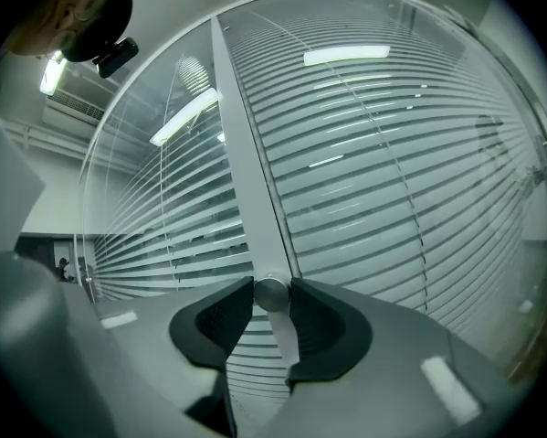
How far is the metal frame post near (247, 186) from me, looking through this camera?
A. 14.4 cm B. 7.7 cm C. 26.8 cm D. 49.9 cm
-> A
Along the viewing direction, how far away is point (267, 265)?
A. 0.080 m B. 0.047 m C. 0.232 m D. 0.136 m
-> D
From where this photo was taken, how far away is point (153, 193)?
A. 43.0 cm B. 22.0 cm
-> B
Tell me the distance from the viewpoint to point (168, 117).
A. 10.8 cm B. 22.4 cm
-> B
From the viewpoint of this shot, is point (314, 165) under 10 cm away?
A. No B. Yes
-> A
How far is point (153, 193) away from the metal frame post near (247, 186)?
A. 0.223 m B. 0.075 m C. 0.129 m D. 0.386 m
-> A
